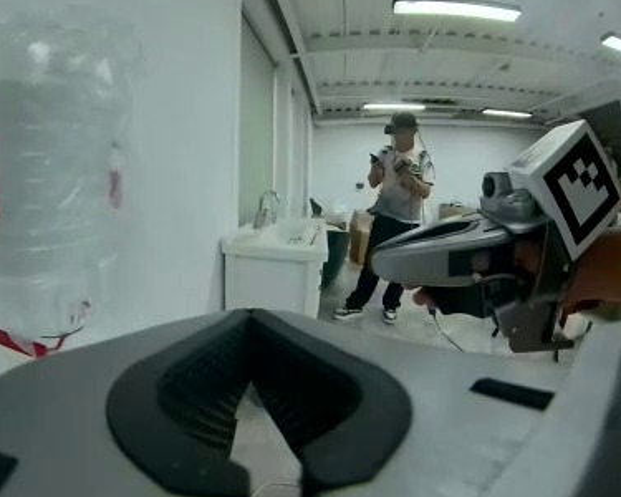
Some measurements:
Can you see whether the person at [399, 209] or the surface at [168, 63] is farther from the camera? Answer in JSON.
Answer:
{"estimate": "person at [399, 209]"}
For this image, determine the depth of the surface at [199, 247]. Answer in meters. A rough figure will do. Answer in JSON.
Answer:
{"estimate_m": 0.97}
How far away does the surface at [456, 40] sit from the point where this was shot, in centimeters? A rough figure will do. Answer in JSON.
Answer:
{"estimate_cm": 222}
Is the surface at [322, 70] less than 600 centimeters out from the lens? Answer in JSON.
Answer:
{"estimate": true}
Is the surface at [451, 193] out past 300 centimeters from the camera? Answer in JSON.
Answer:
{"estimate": true}
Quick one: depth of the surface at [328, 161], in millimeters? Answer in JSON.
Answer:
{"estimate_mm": 4869}
